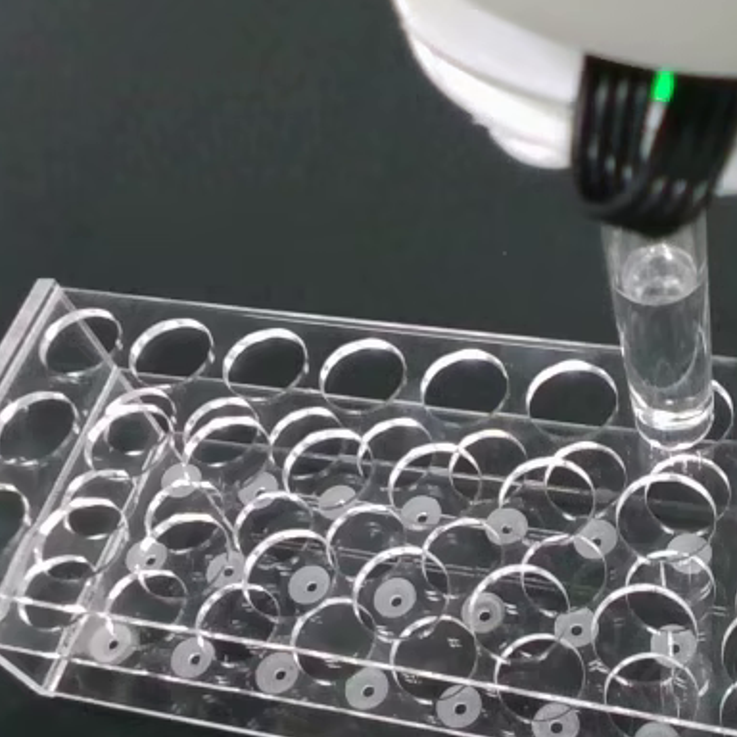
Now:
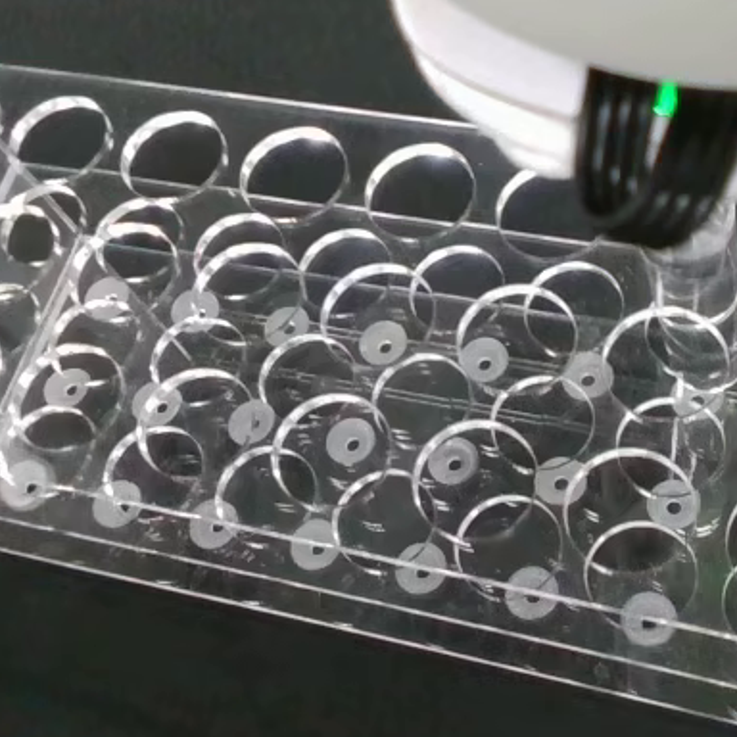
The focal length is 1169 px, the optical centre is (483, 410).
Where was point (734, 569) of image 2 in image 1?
[728, 693]
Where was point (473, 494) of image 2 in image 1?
[499, 641]
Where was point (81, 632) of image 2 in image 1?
out of view
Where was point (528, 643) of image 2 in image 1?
out of view
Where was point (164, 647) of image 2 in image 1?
out of view
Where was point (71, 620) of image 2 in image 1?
out of view
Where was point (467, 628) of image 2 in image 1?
out of view
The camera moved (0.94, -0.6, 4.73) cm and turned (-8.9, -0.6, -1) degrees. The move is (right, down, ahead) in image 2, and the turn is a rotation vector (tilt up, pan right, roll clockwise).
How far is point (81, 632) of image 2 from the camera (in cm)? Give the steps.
Match in image 1: out of view, so can't triangulate
Estimated depth ≈ 24.2 cm
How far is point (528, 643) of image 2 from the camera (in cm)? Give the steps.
Match in image 1: out of view, so can't triangulate
Estimated depth ≈ 22.7 cm
